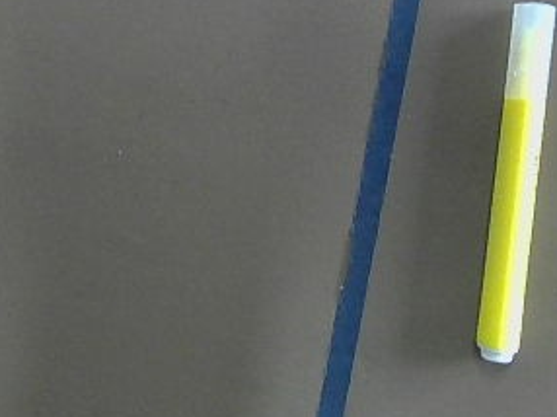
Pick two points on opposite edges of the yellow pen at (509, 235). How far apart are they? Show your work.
Physical span ≈ 13.2 cm
Edges: (495, 361), (535, 2)
Apparent span = √((535 - 495)² + (361 - 2)²) = 361 px
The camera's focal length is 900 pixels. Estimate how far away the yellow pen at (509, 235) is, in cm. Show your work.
Distance from the camera = focal length · physical span / apparent span = 900 · 13.2 / 361 = 32.9 cm
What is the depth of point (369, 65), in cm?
34.2
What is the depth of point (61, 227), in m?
0.34
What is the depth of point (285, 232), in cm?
34.3
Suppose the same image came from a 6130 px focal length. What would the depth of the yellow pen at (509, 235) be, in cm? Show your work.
Distance from the camera = focal length · physical span / apparent span = 6130 · 13.2 / 361 = 224.1 cm
